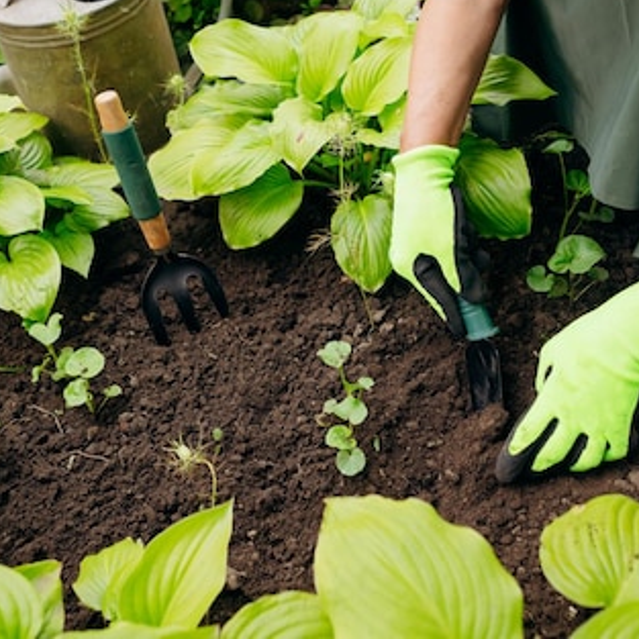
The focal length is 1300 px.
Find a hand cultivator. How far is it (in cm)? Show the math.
Position in the image: (154, 227)
Endpoints: (103, 92), (192, 329)
Span in pixels = sqrt((192 - 103)**2 + (329 - 92)**2) = 253 px
Physical span ~ 21.5 cm
Distance from the camera = focal length * physical span / span in pixels = 1300 * 21.5 / 253 = 110.5 cm
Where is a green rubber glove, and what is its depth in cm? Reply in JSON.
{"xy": [597, 380], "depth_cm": 101.2}
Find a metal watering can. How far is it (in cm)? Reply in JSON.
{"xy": [29, 21], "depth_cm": 127.0}
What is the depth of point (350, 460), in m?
1.057
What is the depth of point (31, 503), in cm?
108.9
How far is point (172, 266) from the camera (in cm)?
116.8
